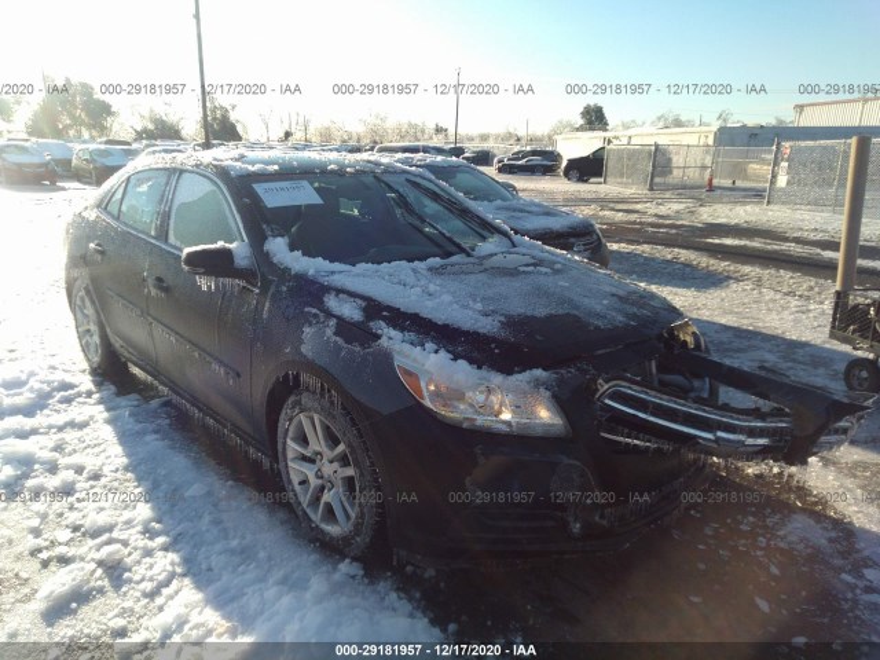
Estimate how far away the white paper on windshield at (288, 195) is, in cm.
331.8
